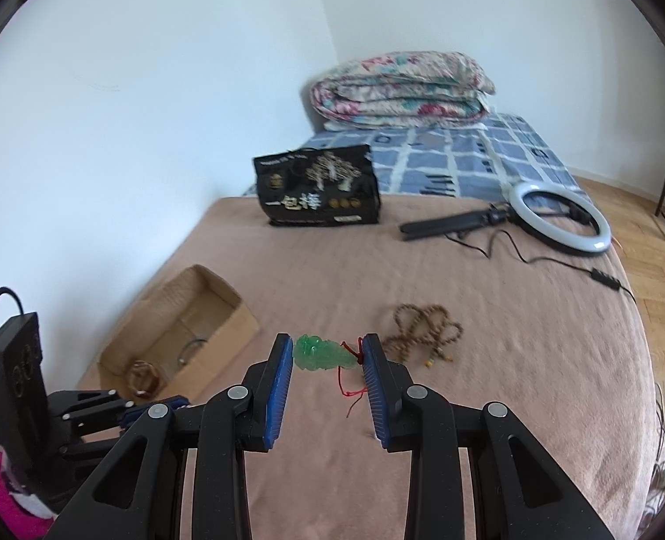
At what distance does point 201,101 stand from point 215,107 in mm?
55

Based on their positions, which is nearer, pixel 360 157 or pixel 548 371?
pixel 548 371

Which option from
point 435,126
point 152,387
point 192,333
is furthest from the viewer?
point 435,126

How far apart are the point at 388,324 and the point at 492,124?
111.3 cm

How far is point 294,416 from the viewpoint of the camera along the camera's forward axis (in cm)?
27.2

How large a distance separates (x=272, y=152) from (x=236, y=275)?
23.90 inches

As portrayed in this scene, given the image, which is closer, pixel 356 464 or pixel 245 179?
pixel 356 464

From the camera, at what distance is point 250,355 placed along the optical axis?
0.345 metres

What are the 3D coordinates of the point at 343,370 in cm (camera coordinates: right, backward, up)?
(1.4, -30.5, -11.9)

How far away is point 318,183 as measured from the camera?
1.584 ft

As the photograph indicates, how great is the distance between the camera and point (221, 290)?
0.403 m

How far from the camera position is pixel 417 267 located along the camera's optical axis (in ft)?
1.316

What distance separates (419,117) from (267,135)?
598 millimetres

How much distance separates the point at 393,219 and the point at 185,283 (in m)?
0.397

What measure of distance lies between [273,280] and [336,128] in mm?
885

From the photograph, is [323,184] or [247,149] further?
[247,149]

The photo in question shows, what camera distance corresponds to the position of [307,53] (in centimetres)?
95.3

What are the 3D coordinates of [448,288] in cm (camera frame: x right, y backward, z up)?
(16.5, -35.9, -2.6)

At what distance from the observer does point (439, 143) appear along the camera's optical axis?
0.788 m

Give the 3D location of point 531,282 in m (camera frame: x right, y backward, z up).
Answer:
(0.299, -0.326, -0.018)

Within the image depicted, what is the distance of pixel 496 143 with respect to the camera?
73.9cm

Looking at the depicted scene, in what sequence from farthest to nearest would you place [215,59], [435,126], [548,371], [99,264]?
[435,126], [215,59], [99,264], [548,371]

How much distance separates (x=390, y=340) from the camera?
0.318 metres
